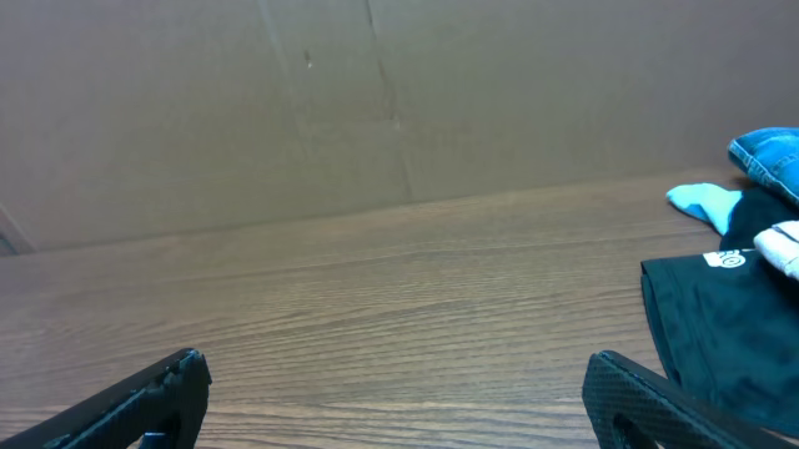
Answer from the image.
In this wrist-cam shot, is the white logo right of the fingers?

yes

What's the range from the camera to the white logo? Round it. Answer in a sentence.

It's roughly 13 inches from the lens.

